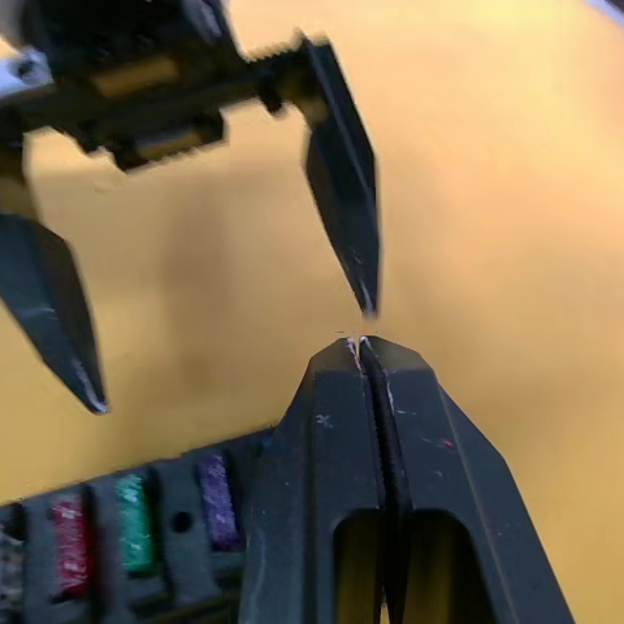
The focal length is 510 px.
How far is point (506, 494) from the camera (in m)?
0.06
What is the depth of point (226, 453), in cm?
12.9
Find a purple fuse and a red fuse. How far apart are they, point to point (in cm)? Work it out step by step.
Purple fuse: pixel (219, 512), depth ~ 11.9 cm
Red fuse: pixel (66, 510), depth ~ 12.0 cm
Gap in the image plane ~ 3.6 cm
Depth gap = 12.0 - 11.9 = 0.1 cm
Distance = sqrt(gap in the image plane**2 + depth gap**2) = sqrt(3.6**2 + 0.1**2) = 3.6 cm
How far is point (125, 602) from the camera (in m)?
0.11
